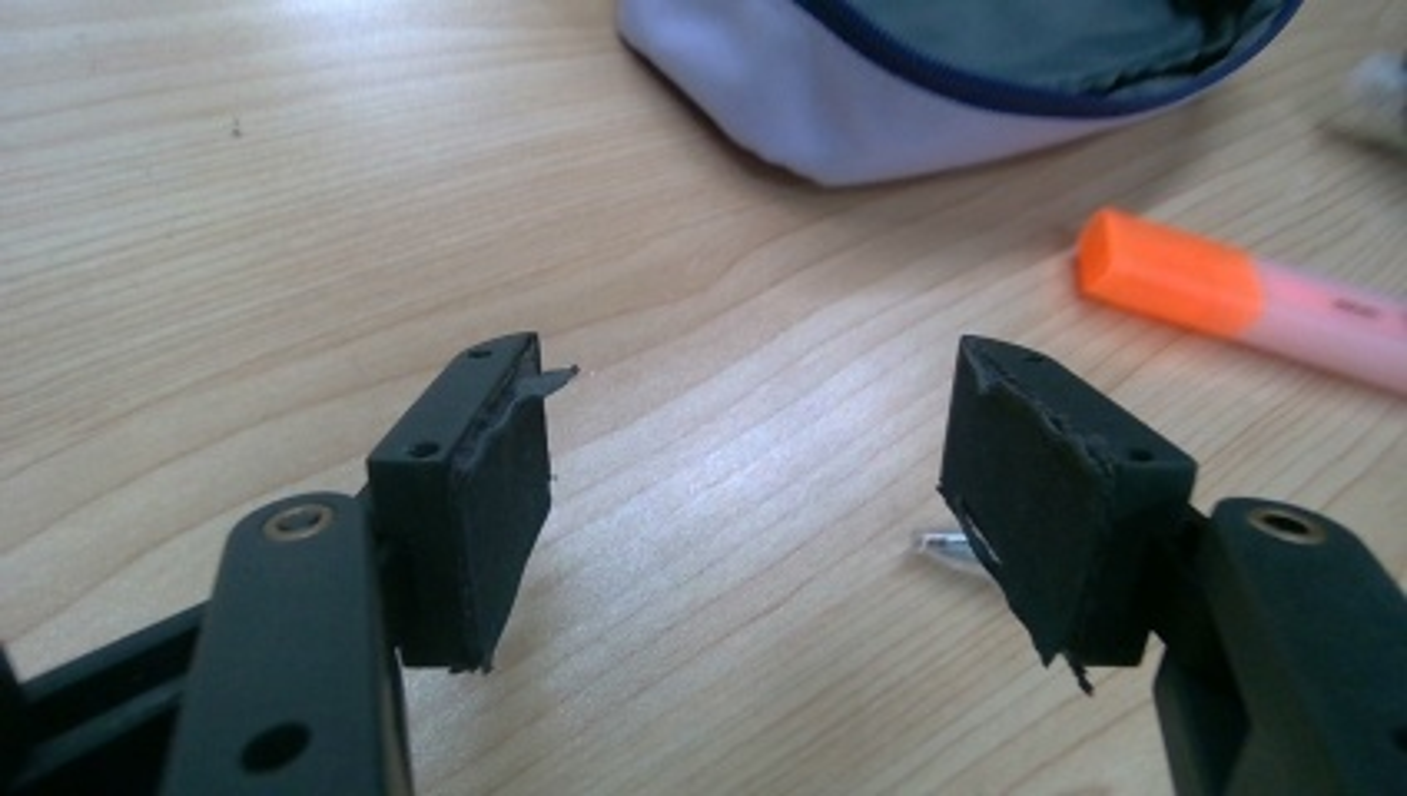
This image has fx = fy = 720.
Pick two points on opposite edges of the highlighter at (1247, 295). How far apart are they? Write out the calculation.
True size ≈ 2.3 cm
Endpoints: (1233, 341), (1259, 259)
Apparent size = sqrt((1259 - 1233)^2 + (341 - 259)^2) = 86 px
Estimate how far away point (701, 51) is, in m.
0.182
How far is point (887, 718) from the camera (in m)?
0.121
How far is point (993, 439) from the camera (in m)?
0.093
